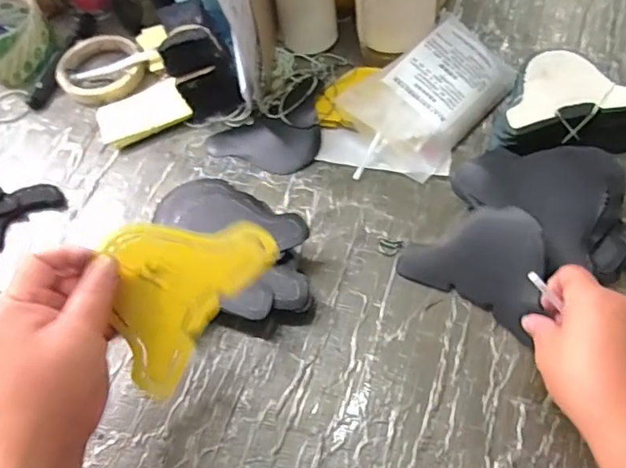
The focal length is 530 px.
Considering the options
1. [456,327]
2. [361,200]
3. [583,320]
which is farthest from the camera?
[361,200]

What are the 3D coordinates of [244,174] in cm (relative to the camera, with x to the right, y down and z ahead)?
(-6.7, -5.8, 53.4)

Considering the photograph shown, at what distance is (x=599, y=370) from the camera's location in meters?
0.313

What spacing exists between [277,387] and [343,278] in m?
0.108

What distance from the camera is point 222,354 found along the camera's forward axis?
1.441 feet

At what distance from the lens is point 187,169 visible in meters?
0.548

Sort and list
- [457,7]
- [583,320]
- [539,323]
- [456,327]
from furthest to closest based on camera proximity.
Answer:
[457,7]
[456,327]
[539,323]
[583,320]

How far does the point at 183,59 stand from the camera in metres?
0.518

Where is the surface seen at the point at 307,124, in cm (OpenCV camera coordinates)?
(-0.5, -11.1, 54.3)

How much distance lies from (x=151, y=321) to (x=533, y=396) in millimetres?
283

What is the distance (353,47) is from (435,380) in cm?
38.1

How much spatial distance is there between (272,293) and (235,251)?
3.41 inches

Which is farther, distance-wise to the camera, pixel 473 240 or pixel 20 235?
pixel 20 235

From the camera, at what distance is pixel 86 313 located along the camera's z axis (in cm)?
32.2

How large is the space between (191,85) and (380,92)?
0.186 metres

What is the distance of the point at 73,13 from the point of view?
67.9 cm

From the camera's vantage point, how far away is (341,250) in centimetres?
47.7

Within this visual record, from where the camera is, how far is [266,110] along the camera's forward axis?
22.03 inches

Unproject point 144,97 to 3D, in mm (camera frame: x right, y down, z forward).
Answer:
(-177, -146, 582)

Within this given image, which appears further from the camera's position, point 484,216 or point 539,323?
point 484,216

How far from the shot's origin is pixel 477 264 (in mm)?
433

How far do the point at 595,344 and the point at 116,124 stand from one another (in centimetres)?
49.2

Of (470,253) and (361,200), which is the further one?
(361,200)
